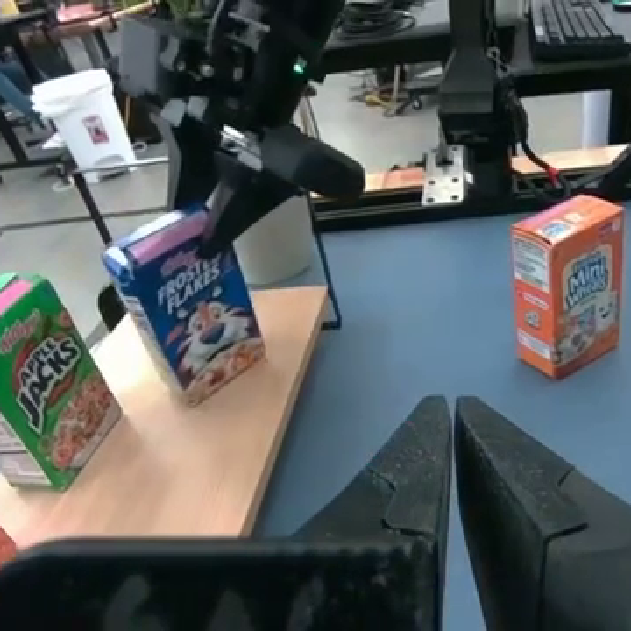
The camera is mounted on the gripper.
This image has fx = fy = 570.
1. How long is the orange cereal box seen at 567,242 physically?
Approximately 5.2 inches.
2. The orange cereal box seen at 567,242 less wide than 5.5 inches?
Yes.
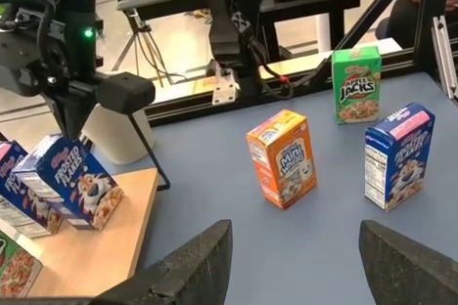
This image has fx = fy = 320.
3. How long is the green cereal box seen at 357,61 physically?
Approximately 4.8 inches.
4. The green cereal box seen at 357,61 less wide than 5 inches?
Yes.
